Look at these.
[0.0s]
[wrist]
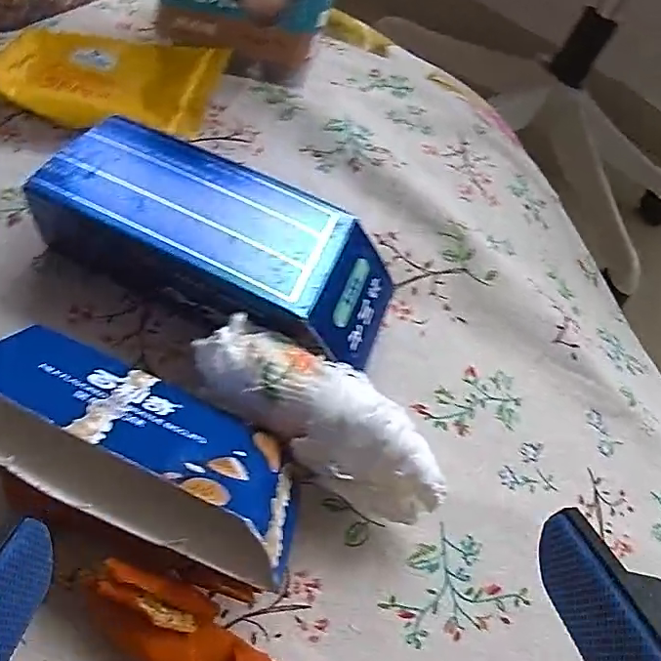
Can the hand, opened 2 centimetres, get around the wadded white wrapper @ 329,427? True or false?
False
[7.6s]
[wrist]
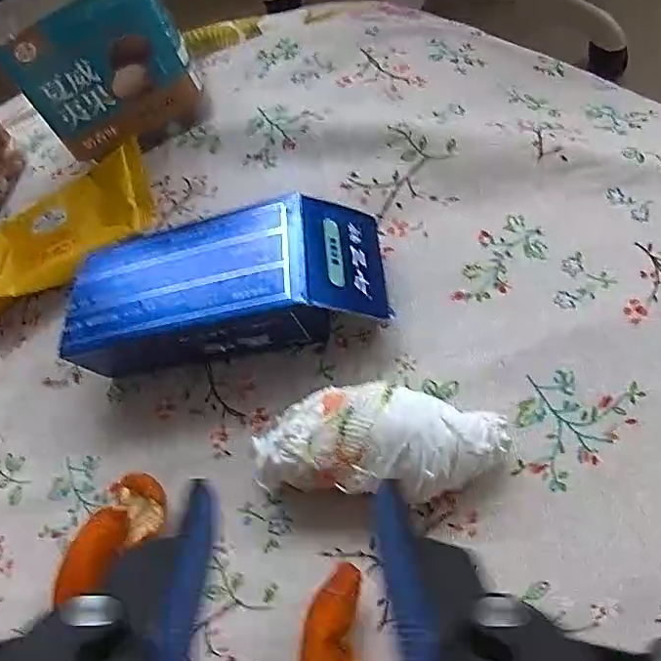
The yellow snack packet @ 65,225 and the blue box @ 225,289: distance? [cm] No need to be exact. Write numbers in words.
Fourteen centimetres
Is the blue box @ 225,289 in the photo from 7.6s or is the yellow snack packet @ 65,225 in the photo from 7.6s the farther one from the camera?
The yellow snack packet
